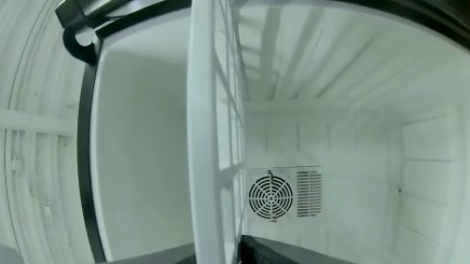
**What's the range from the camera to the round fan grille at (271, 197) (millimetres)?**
287 mm

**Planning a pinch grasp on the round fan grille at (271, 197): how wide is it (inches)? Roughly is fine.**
3 in

